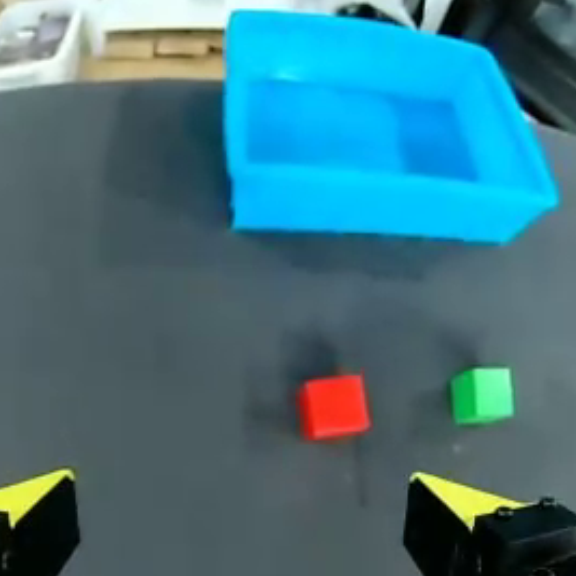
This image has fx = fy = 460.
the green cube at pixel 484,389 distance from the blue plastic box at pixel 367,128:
9 inches
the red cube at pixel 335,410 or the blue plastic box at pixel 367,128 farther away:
the blue plastic box
